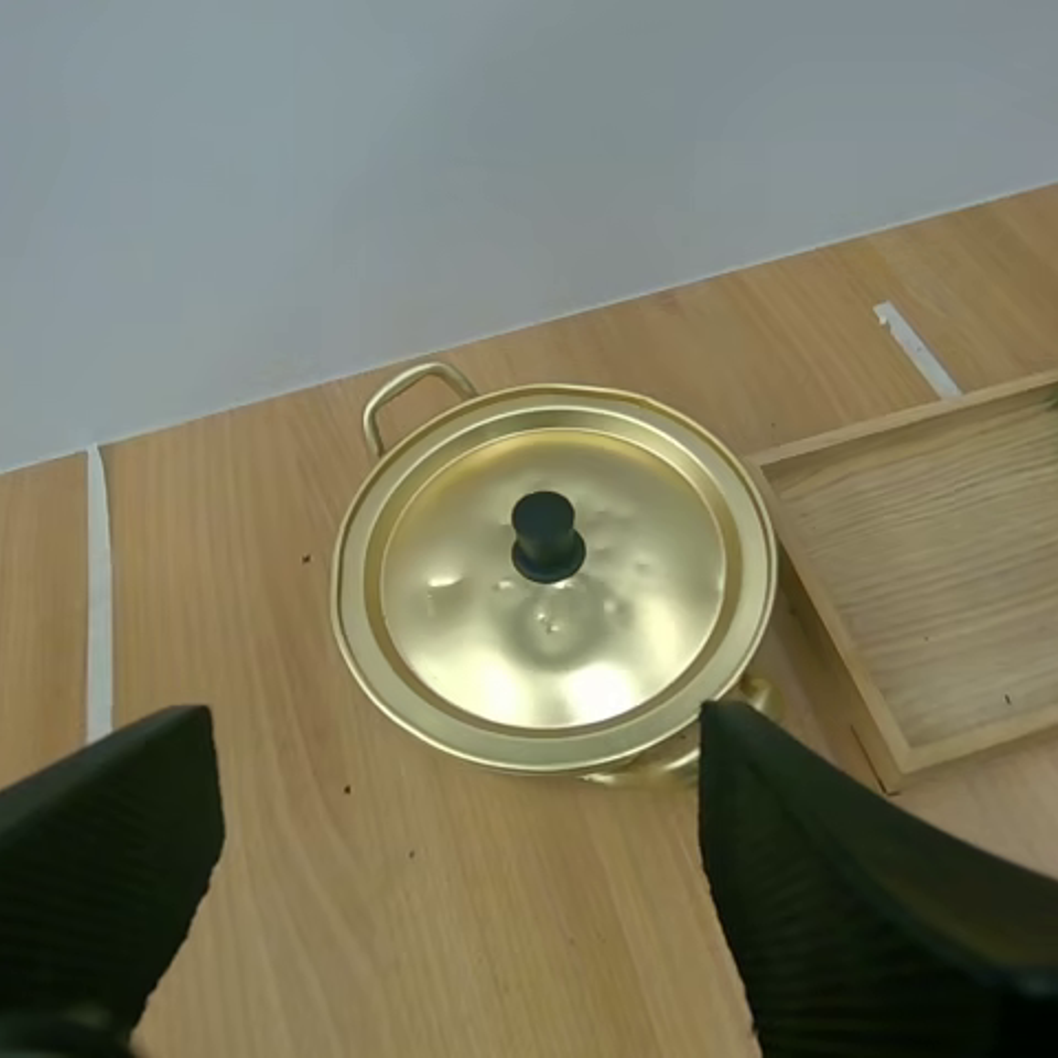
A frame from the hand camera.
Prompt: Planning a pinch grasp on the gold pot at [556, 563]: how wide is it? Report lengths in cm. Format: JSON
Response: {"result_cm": 16.7}

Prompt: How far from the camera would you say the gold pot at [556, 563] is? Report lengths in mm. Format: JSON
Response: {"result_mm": 313}

